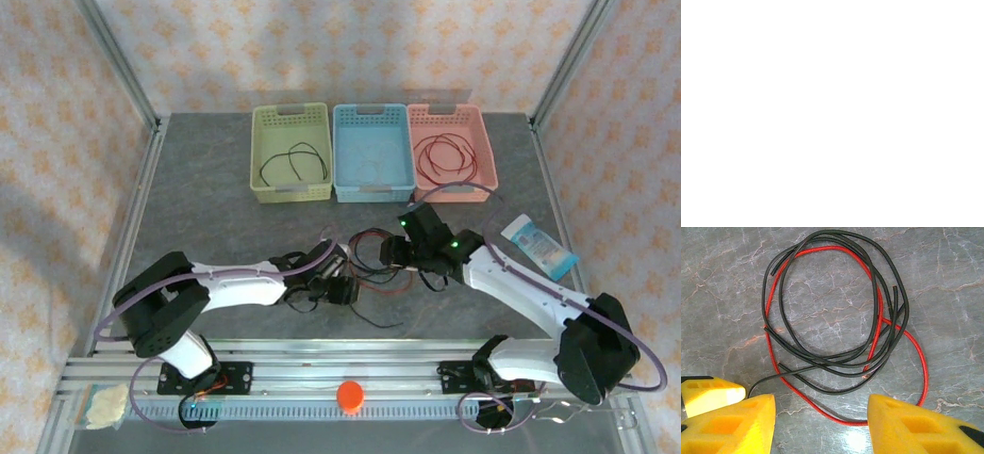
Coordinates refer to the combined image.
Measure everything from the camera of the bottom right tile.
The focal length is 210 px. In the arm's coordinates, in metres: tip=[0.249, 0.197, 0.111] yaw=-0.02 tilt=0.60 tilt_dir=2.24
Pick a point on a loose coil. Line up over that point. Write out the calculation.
Loose coil: at (832, 360)
Where the gripper would land: (861, 369)
Error right in the picture ≈ -0.030 m
Error up in the picture ≈ 0.004 m
Picture right, in the arm's axes = (cos(yaw), sin(yaw)) = (cos(-0.02), sin(-0.02)) = (1.000, -0.020)
Picture up, in the arm's axes = (-sin(yaw), cos(yaw)) = (0.020, 1.000)
Move = error right * picture right + error up * picture up = -0.030 * (1.000, -0.020) + 0.004 * (0.020, 1.000) = (-0.030, 0.005) m
New position = tip + move = (0.249, 0.197) + (-0.030, 0.005) = (0.219, 0.202) m
Length of the move = sqrt((-0.030)^2 + 0.005^2) = 0.030 m
Lined up before the move (within 0.02 m)? 0.030 >= 0.02, so no
